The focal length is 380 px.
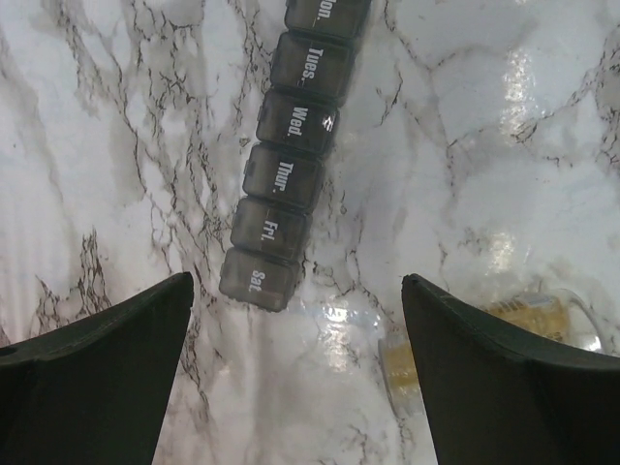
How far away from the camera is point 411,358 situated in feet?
0.60

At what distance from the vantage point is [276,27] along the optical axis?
210 mm

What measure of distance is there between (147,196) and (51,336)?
0.16 metres

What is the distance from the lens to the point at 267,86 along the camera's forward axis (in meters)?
0.21

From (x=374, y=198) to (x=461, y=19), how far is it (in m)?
0.10

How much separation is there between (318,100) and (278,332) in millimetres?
135

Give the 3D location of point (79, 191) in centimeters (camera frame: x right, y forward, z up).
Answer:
(-15.2, 24.5, 3.0)

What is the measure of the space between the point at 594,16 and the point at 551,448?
0.689 ft

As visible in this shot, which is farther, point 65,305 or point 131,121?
point 65,305

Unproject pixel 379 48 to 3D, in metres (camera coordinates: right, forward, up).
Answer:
(0.036, 0.202, 0.101)

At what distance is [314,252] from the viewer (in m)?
0.22

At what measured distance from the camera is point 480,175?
200mm

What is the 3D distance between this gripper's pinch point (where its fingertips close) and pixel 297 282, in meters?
0.08

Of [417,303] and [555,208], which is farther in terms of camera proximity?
[555,208]

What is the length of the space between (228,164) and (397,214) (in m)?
0.10

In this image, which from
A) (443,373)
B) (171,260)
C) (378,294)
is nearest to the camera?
(443,373)

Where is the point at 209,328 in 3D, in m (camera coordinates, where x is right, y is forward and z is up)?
(-0.065, 0.239, -0.058)

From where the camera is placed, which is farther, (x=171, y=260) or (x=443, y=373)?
(x=171, y=260)

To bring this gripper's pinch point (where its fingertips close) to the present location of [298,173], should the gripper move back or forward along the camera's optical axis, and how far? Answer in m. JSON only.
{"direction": "forward", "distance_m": 0.045}

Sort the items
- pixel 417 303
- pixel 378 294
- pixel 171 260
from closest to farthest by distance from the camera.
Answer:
1. pixel 417 303
2. pixel 378 294
3. pixel 171 260

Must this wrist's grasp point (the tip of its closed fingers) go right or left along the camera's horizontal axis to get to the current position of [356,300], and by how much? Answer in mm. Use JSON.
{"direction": "right", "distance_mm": 31}

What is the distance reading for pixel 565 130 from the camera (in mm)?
190

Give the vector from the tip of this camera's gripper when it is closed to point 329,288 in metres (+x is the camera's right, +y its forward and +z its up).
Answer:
(0.016, 0.073, -0.011)

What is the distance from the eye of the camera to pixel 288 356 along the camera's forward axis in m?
0.23

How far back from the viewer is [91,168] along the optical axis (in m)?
0.24

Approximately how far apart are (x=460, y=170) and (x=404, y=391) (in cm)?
11.7

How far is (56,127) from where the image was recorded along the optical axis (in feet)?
0.80
